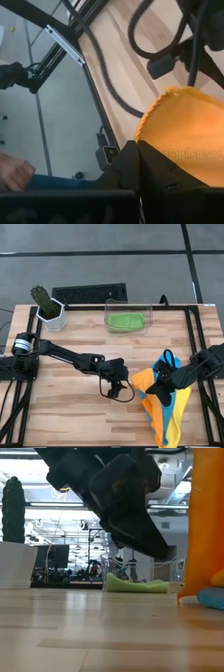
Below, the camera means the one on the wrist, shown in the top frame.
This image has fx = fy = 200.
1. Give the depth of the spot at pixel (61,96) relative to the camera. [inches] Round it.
87
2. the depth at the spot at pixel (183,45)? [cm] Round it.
22
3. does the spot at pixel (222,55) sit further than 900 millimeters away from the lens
no
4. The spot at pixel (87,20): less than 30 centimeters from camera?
no
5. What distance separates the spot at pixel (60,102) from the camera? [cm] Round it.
220
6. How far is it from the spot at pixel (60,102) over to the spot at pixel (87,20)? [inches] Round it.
65
